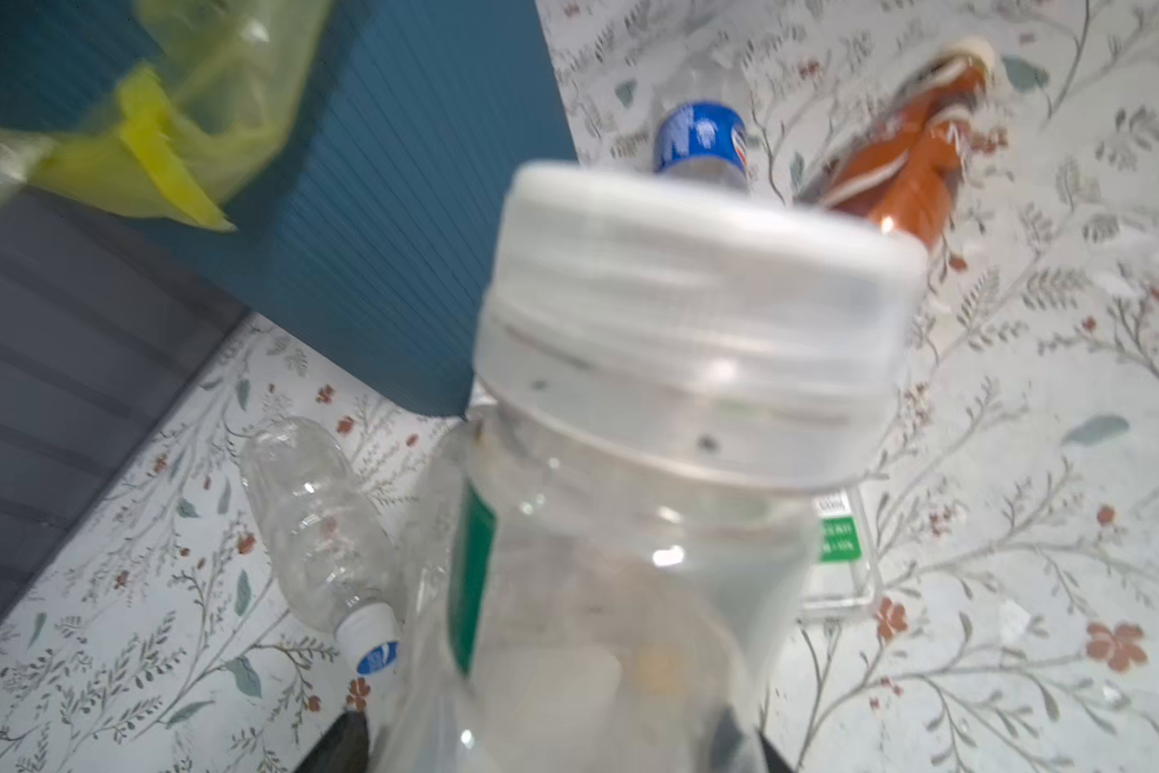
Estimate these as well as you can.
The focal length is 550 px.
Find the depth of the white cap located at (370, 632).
28.5 centimeters
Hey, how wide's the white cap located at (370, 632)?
3.1 centimeters
